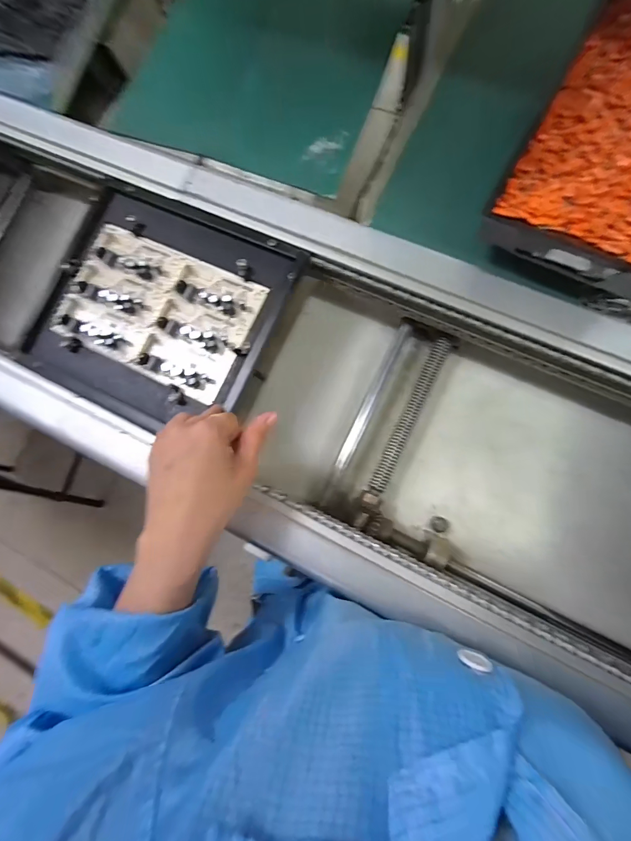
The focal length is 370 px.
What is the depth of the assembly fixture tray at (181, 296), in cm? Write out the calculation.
Opposite edges: (61, 276), (264, 378)
Real size ≈ 24.5 cm
Apparent size = √((264 − 61)² + (378 − 276)²) = 227 px
Depth = focal length × real size / apparent size = 370 × 24.5 / 227 = 39.9 cm
